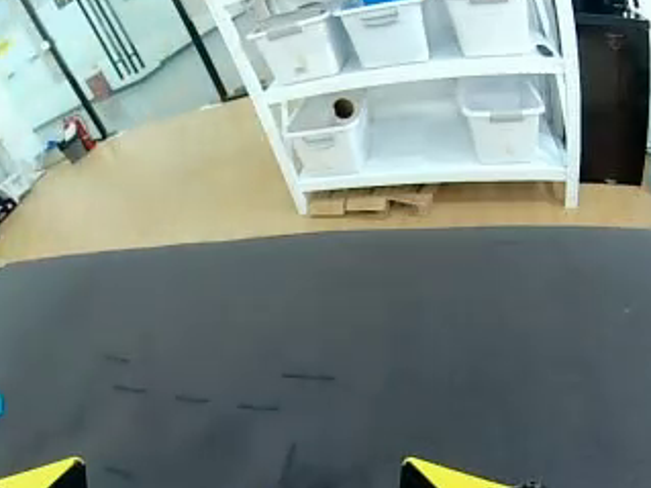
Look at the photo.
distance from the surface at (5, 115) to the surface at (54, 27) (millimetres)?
About 1203 millimetres apart.

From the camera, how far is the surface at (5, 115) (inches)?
Maybe 140.7 inches.

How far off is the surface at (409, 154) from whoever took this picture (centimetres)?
It's 168.2 centimetres away.

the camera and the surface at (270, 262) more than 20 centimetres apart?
yes

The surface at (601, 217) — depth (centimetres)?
About 136.1 centimetres from the camera.

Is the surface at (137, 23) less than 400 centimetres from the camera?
yes

